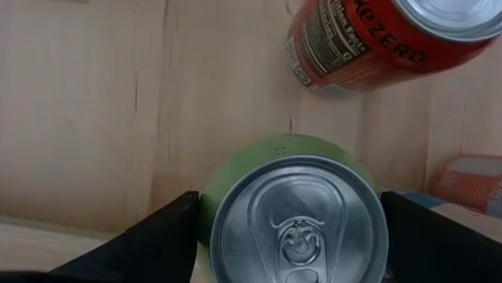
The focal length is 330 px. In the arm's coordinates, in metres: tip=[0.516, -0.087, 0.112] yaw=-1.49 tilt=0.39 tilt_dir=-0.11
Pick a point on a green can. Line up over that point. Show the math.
Green can: pixel (295, 236)
Going straight down, the gripper lands at: (290, 209)
Gap right in the picture ~ 0.000 m
Gap up in the picture ~ -0.006 m
Picture right, in the arm's axes = (cos(yaw), sin(yaw)) = (cos(-1.49), sin(-1.49)) = (0.081, -0.997)
Picture up, in the arm's axes = (-sin(yaw), cos(yaw)) = (0.997, 0.081)
Move = gap right * picture right + gap up * picture up = 0.000 * (0.081, -0.997) + (-0.006) * (0.997, 0.081) = (-0.006, 0.000) m
Target = tip + move = (0.516, -0.087) + (-0.006, 0.000) = (0.510, -0.087) m
Length of the move = sqrt((-0.006)**2 + 0.000**2) = 0.006 m
Lined up already (within 0.02 m)? 0.006 < 0.02, so yes
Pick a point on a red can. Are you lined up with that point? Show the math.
Red can: pixel (394, 22)
Going straight down, the gripper lands at: (290, 209)
Gap right in the picture ~ 0.030 m
Gap up in the picture ~ 0.059 m
Picture right, in the arm's axes = (cos(yaw), sin(yaw)) = (cos(-1.49), sin(-1.49)) = (0.081, -0.997)
Picture up, in the arm's axes = (-sin(yaw), cos(yaw)) = (0.997, 0.081)
Move = gap right * picture right + gap up * picture up = 0.030 * (0.081, -0.997) + 0.059 * (0.997, 0.081) = (0.061, -0.025) m
Target = tip + move = (0.516, -0.087) + (0.061, -0.025) = (0.577, -0.112) m
Length of the move = sqrt(0.061**2 + (-0.025)**2) = 0.066 m
Lined up (within 0.02 m)? 0.066 >= 0.02, so no
